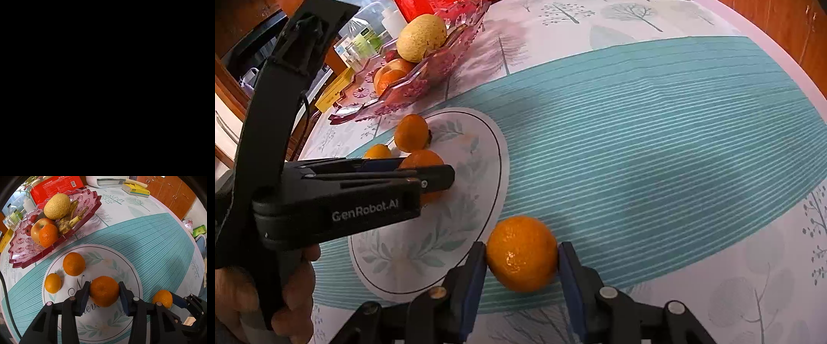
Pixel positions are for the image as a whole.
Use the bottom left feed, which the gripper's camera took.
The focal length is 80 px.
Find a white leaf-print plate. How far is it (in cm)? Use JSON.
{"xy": [110, 266], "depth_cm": 14.7}
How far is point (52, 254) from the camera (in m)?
0.16
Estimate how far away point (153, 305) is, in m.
0.07
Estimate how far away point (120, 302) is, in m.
0.12
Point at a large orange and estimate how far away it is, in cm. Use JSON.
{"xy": [104, 291], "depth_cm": 9.9}
